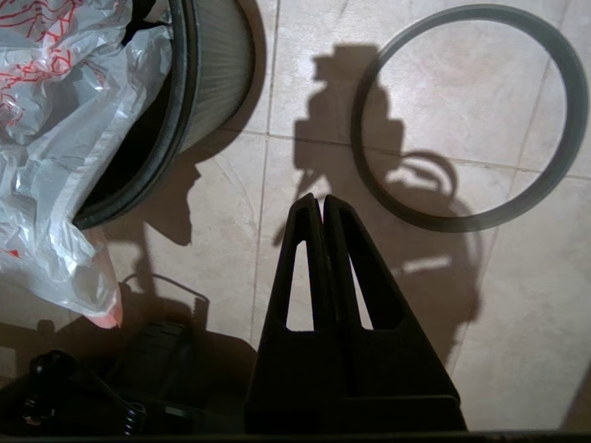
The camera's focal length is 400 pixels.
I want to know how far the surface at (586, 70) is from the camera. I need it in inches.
Around 16.7 in
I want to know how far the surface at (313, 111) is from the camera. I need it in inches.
Around 18.9 in
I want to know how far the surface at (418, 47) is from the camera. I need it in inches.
Around 17.3 in
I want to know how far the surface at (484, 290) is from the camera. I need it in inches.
Around 20.9 in
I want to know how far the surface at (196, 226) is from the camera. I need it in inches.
Around 21.9 in
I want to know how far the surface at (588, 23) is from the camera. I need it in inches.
Around 16.1 in
